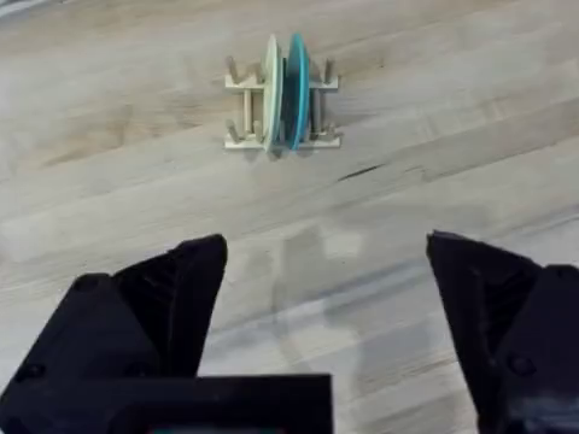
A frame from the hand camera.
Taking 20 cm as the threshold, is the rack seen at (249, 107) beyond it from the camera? yes
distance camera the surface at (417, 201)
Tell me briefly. 49.2 cm, roughly.
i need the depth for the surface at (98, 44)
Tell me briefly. Looks like 51.9 cm.
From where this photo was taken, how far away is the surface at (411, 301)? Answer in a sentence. The surface at (411, 301) sits about 48.0 cm away.
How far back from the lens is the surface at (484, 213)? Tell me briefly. 48.9 cm.
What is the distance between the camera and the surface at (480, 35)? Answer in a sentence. The depth is 51.4 cm.
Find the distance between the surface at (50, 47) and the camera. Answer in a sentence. The camera is 52.0 cm from the surface at (50, 47).
